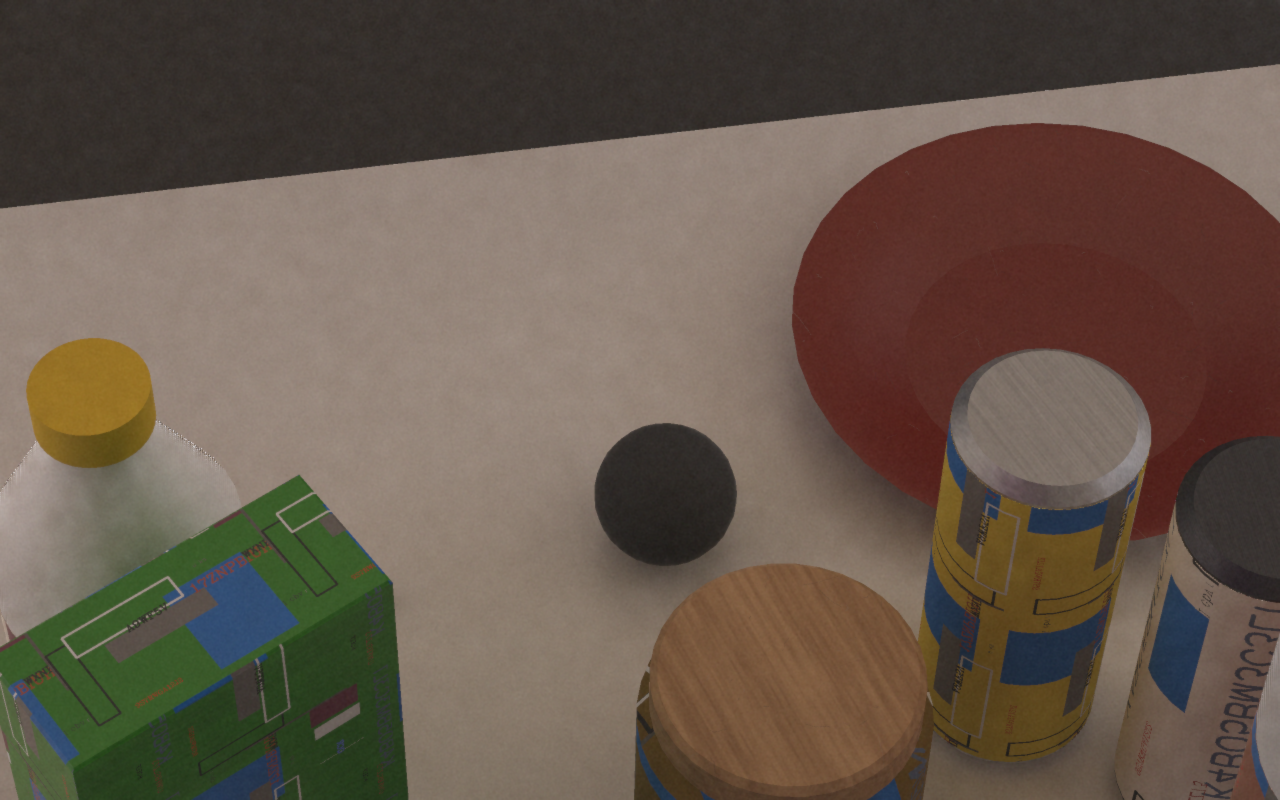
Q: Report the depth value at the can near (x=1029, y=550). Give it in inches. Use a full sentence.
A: The can near (x=1029, y=550) appears at a camera distance of 35.1 inches.
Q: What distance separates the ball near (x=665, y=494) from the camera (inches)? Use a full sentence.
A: From the look of it, the ball near (x=665, y=494) is 39.0 inches from the camera.
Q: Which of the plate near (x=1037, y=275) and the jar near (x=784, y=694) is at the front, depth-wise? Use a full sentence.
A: Between the plate near (x=1037, y=275) and the jar near (x=784, y=694), the one closer to the camera is the jar.
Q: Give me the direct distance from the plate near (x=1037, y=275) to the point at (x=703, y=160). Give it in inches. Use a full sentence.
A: The distance of the plate near (x=1037, y=275) from the point at (x=703, y=160) is about 4.7 inches.
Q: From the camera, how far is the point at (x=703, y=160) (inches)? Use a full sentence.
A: Seen from the camera, the point at (x=703, y=160) lies at a depth of 44.2 inches.
